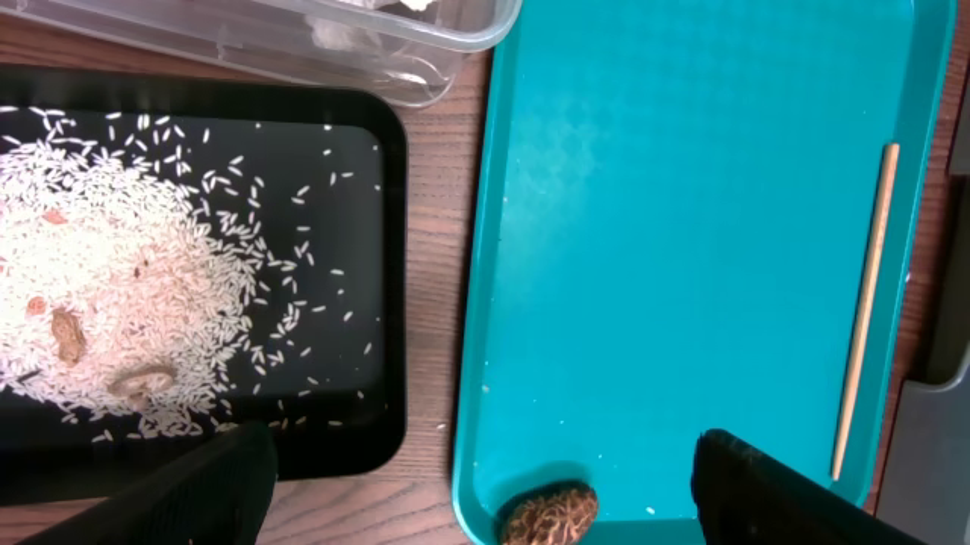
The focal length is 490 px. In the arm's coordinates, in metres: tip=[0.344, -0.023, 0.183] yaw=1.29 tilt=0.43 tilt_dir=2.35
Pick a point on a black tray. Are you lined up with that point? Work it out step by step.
Black tray: pixel (55, 468)
Where the gripper would land: (411, 305)
Offset right in the picture: about -0.174 m
Offset up in the picture: about -0.077 m
Picture right, in the arm's axes = (cos(yaw), sin(yaw)) = (cos(1.29), sin(1.29)) = (0.277, 0.961)
Picture up, in the arm's axes = (-sin(yaw), cos(yaw)) = (-0.961, 0.277)
Move = offset right * picture right + offset up * picture up = -0.174 * (0.277, 0.961) + (-0.077) * (-0.961, 0.277) = (0.026, -0.189) m
New position = tip + move = (0.344, -0.023) + (0.026, -0.189) = (0.370, -0.212) m
Distance to move = sqrt(0.026^2 + (-0.189)^2) = 0.191 m
Lined up (within 0.02 m)? 0.191 >= 0.02, so no
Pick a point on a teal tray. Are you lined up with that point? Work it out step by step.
Teal tray: pixel (694, 115)
Where the gripper would land: (411, 305)
Offset right in the picture: about 0.174 m
Offset up in the picture: about 0.115 m
Picture right, in the arm's axes = (cos(yaw), sin(yaw)) = (cos(1.29), sin(1.29)) = (0.277, 0.961)
Picture up, in the arm's axes = (-sin(yaw), cos(yaw)) = (-0.961, 0.277)
Move = offset right * picture right + offset up * picture up = 0.174 * (0.277, 0.961) + 0.115 * (-0.961, 0.277) = (-0.062, 0.199) m
New position = tip + move = (0.344, -0.023) + (-0.062, 0.199) = (0.282, 0.176) m
Distance to move = sqrt((-0.062)^2 + 0.199^2) = 0.208 m
Lined up (within 0.02 m)? 0.208 >= 0.02, so no
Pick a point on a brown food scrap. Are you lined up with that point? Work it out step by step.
Brown food scrap: pixel (65, 326)
Where the gripper would land: (411, 305)
Offset right in the picture: about -0.167 m
Offset up in the picture: about -0.006 m
Picture right, in the arm's axes = (cos(yaw), sin(yaw)) = (cos(1.29), sin(1.29)) = (0.277, 0.961)
Picture up, in the arm's axes = (-sin(yaw), cos(yaw)) = (-0.961, 0.277)
Move = offset right * picture right + offset up * picture up = -0.167 * (0.277, 0.961) + (-0.006) * (-0.961, 0.277) = (-0.040, -0.162) m
New position = tip + move = (0.344, -0.023) + (-0.040, -0.162) = (0.304, -0.185) m
Distance to move = sqrt((-0.040)^2 + (-0.162)^2) = 0.167 m
Lined up (within 0.02 m)? 0.167 >= 0.02, so no
